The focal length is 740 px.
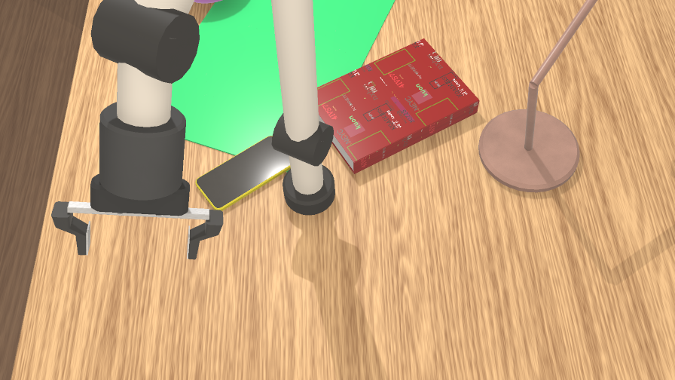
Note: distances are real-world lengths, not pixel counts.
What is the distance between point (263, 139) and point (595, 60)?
22.22 inches

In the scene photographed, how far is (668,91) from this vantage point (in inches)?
46.79

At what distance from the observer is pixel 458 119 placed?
3.805 ft

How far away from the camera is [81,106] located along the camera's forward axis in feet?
3.980

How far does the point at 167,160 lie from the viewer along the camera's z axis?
0.625m

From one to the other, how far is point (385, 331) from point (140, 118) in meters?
0.503

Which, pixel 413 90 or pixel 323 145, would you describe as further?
pixel 413 90

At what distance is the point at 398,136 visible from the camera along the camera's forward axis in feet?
3.662

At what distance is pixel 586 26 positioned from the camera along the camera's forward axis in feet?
4.174

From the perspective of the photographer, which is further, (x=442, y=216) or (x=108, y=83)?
(x=108, y=83)

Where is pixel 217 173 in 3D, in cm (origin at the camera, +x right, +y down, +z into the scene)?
(-18.1, -2.4, 111.8)

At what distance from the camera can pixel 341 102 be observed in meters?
1.156

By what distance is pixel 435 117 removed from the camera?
1.133 meters

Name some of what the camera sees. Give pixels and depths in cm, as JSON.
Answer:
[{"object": "phone", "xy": [242, 174], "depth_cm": 111.6}, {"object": "book", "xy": [393, 104], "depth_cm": 115.0}]

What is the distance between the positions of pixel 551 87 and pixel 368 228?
397 mm

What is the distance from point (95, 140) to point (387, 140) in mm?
462

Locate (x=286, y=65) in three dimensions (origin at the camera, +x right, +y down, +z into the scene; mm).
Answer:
(-58, -142, 848)
